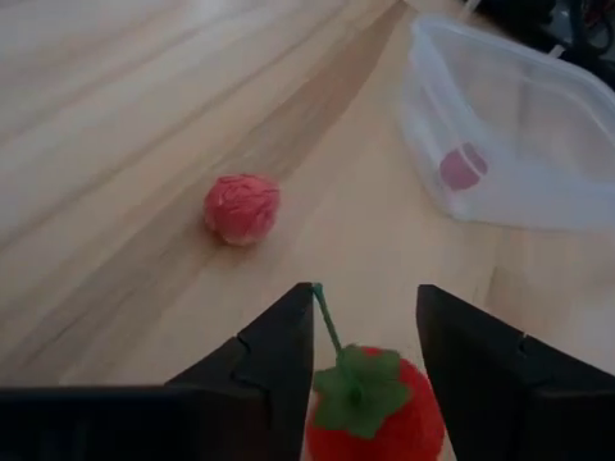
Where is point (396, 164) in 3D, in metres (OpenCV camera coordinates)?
(0.050, -0.037, 0.229)

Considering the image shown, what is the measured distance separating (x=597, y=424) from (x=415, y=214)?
172 mm

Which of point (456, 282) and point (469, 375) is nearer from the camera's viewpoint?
point (469, 375)

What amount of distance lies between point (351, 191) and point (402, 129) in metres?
0.077

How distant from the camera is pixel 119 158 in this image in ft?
0.537

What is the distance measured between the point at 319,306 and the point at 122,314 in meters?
0.067

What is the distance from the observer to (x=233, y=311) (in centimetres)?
14.3

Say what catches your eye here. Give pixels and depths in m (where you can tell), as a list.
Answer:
- red strawberry (370, 404): 0.104 m
- pink berry (464, 167)

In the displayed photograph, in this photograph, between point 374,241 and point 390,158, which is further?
point 390,158

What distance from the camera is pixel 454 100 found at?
188 millimetres

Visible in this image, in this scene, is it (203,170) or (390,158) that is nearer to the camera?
(203,170)

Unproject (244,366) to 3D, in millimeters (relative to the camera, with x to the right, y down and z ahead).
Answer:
(-10, 21, 65)

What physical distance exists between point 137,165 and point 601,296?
9.92 inches

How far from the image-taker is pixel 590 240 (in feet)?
0.858

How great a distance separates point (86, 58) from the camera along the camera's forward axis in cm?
18.9

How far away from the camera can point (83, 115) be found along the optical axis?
0.170 meters

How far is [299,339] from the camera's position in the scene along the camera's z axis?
0.264 ft

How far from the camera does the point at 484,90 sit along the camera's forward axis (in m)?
0.342
